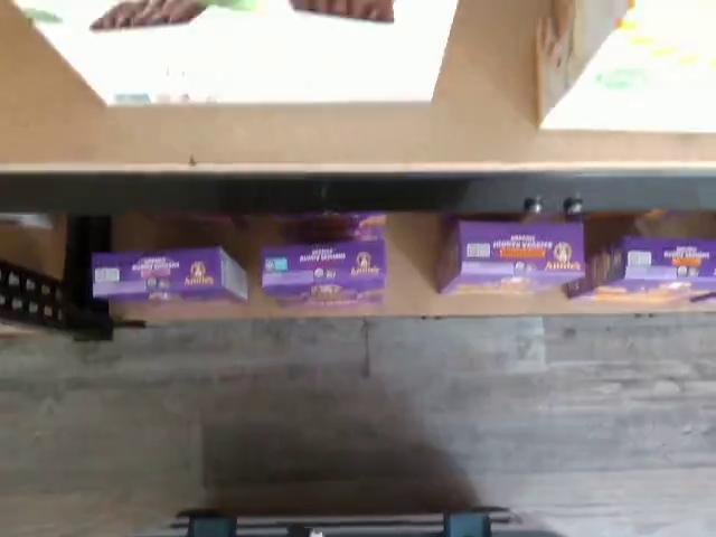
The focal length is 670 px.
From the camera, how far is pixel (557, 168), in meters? Somewhere near 0.299 m.
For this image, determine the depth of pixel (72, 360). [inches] That's 39.3 in.
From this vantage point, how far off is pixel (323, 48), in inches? Its depth is about 9.7 in.
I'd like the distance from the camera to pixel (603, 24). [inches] I'd say 8.7 in.
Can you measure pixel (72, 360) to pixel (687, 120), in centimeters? Close to 93.1 cm.
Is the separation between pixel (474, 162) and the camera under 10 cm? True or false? false
